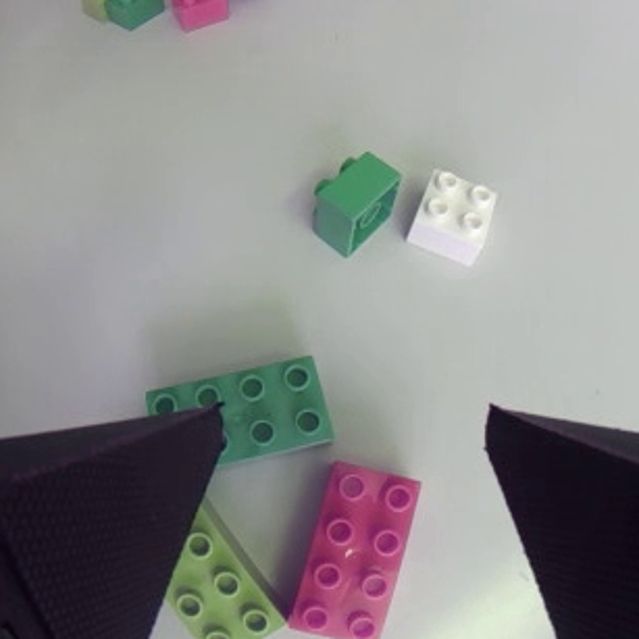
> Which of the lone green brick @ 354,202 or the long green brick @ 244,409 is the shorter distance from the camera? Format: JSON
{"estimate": "long green brick"}
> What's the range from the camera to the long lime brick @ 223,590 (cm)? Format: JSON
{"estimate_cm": 13.1}
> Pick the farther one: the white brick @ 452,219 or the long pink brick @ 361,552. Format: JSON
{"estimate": "white brick"}
